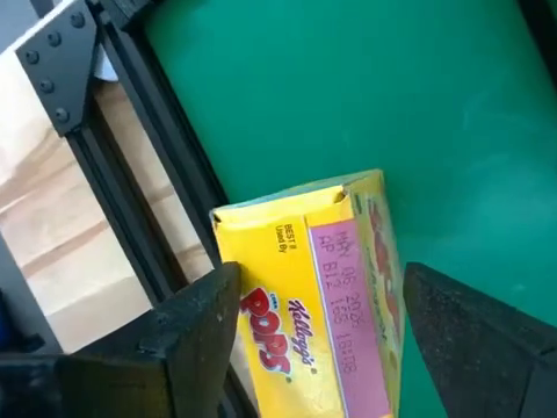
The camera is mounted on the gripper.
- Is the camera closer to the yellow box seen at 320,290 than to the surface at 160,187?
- yes
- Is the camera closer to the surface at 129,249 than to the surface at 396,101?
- no
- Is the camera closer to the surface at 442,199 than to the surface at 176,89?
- yes
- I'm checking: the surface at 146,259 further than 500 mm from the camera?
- no
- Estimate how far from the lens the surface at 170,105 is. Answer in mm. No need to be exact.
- The depth is 230 mm.
